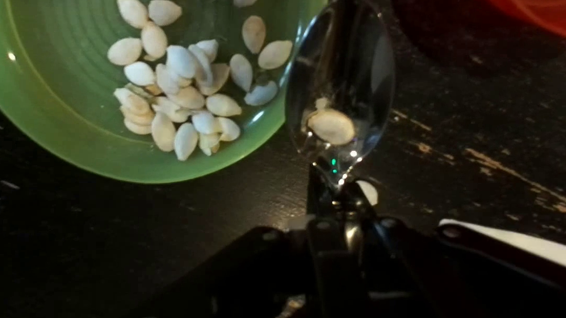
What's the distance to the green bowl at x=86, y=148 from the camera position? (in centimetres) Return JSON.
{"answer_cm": 21.0}
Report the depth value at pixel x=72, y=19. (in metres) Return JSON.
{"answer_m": 0.202}
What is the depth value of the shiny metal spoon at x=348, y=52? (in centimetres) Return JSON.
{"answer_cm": 13.9}
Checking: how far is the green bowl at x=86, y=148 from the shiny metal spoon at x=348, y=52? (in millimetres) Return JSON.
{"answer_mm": 154}
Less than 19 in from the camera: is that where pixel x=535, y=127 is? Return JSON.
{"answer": true}
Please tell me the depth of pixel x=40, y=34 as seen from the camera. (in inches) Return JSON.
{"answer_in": 7.9}
